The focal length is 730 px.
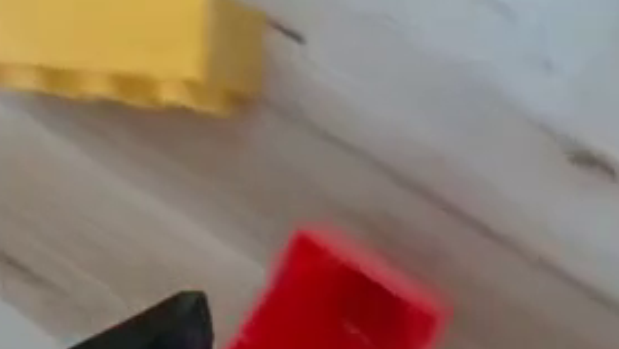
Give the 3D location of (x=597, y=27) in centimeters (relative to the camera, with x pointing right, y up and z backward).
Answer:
(6.3, 3.2, -15.4)

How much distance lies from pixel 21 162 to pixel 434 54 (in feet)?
0.350

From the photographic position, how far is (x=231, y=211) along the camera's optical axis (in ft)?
0.580

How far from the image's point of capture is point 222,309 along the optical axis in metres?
0.177

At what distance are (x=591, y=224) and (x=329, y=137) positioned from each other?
62mm

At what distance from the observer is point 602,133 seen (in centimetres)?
15.3

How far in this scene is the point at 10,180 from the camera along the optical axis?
19.3 centimetres

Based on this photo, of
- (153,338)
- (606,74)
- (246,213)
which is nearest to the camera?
(153,338)

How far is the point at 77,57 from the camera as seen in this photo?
15.3 cm

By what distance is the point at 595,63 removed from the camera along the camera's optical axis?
15.4cm

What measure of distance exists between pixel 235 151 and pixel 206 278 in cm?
3.1

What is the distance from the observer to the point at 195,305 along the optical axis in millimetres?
105

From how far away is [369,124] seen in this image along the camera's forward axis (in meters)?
0.168

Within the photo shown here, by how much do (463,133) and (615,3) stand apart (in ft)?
0.143

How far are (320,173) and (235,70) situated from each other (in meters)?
0.030

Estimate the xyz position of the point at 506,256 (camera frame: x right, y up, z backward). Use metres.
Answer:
(0.044, -0.018, -0.159)

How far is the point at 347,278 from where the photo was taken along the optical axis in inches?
6.26

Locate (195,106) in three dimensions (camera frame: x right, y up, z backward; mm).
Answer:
(-23, 14, -159)

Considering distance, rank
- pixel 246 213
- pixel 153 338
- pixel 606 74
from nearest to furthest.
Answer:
pixel 153 338 < pixel 606 74 < pixel 246 213

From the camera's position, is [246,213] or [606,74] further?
[246,213]

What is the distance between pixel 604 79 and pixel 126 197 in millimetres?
116

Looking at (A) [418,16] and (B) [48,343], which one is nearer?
(A) [418,16]

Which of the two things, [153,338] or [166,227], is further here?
[166,227]
